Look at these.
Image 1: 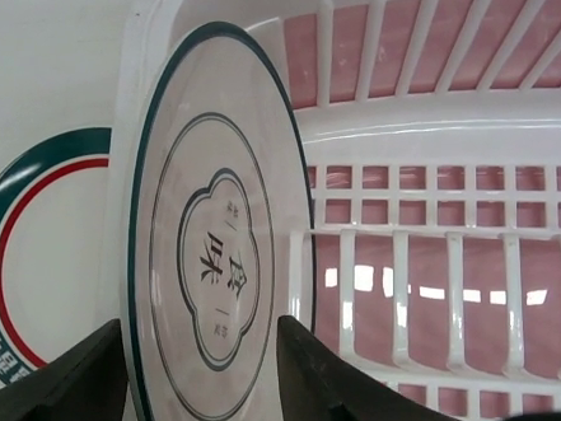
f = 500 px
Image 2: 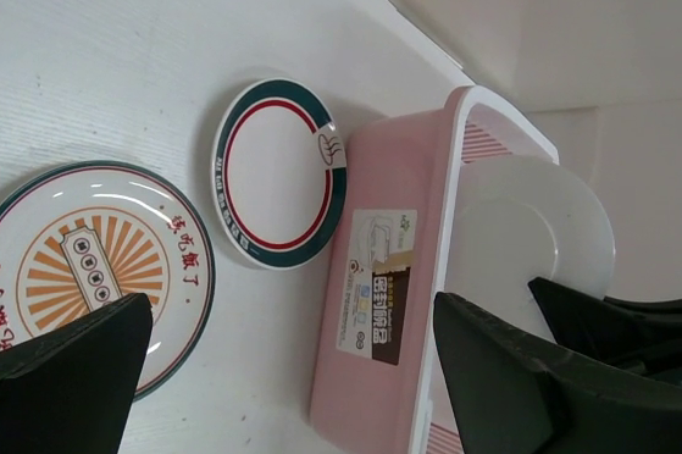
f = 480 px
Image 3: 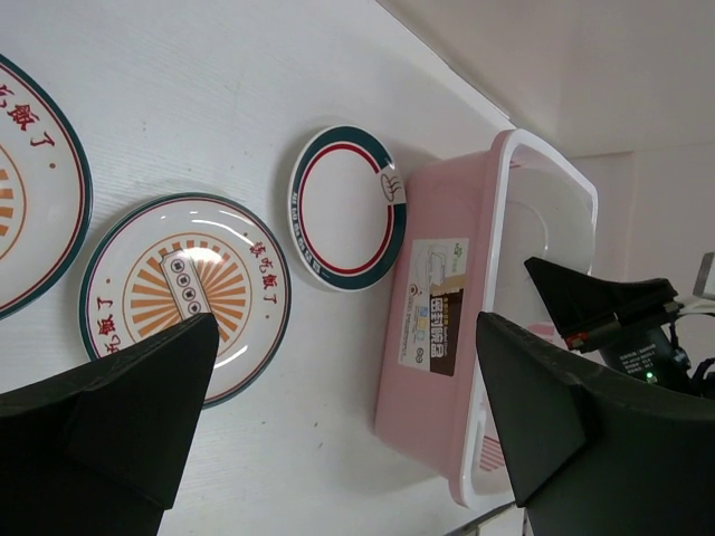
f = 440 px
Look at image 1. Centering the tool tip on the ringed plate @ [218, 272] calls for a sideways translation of 0.005 m right.
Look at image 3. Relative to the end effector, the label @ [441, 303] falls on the right.
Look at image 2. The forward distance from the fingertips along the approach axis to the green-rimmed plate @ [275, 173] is 0.265 m.
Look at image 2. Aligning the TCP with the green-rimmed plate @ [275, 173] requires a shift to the left.
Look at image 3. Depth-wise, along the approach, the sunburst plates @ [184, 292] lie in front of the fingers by 0.133 m.
